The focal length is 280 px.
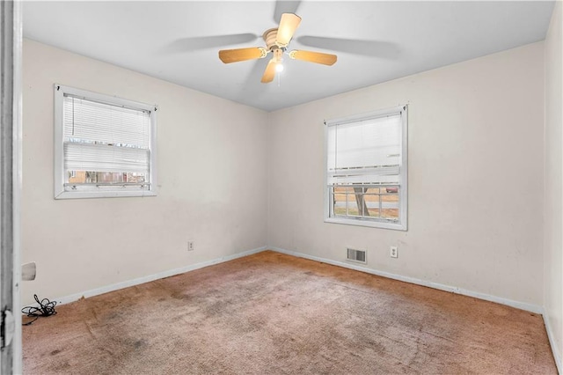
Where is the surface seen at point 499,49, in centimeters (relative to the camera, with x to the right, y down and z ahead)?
(211, -133, 272)

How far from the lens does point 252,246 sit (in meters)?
4.71

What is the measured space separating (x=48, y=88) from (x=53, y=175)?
83cm

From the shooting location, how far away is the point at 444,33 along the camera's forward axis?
7.99 ft

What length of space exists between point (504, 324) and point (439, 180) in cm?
147

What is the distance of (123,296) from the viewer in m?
2.94

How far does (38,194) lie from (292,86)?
299cm

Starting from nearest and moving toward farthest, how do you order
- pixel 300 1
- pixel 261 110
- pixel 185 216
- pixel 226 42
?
pixel 300 1 < pixel 226 42 < pixel 185 216 < pixel 261 110

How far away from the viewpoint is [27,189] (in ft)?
8.38

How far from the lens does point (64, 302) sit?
275cm

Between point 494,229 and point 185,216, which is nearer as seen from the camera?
point 494,229

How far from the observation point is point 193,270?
3.79 meters

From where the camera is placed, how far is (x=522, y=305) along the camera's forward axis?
8.70 feet

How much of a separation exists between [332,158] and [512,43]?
2265mm

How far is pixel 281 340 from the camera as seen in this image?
2141 mm

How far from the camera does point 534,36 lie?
2486 mm

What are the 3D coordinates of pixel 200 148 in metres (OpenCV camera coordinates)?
(-1.14, -0.55, 3.95)

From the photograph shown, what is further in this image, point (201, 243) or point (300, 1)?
point (201, 243)

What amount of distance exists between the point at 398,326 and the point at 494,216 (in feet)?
5.01

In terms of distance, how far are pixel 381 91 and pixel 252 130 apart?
82.8 inches

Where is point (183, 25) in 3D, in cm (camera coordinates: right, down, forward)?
(-81, -134, 231)

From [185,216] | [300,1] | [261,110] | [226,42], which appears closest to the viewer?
[300,1]

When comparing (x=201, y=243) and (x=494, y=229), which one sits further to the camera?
(x=201, y=243)
